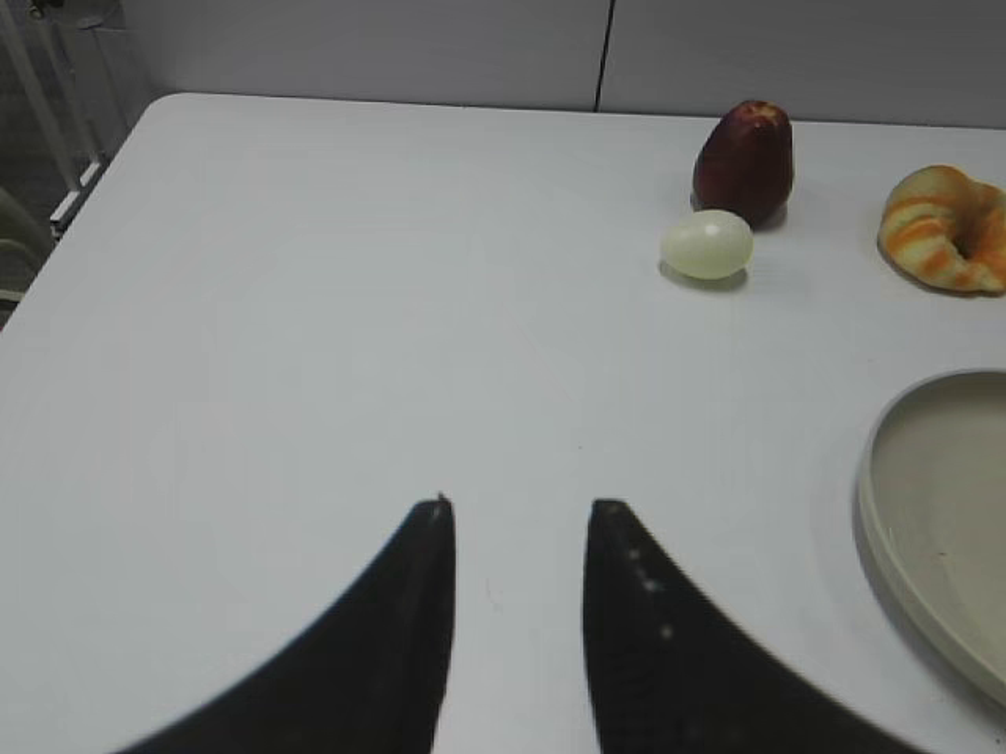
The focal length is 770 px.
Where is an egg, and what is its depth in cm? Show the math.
Pixel: (706, 245)
Edge pixels: (660, 245), (753, 245)
Apparent size = 753 - 660 = 93 px
Actual size: about 5.6 cm
Depth = focal length * actual size / apparent size = 770 * 5.6 / 93 = 46.4 cm
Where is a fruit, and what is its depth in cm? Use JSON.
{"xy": [747, 162], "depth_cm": 50.3}
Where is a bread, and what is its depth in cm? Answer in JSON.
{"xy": [943, 231], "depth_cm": 49.6}
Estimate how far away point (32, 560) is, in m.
0.353
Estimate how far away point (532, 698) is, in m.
0.316
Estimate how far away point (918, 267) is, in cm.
49.7
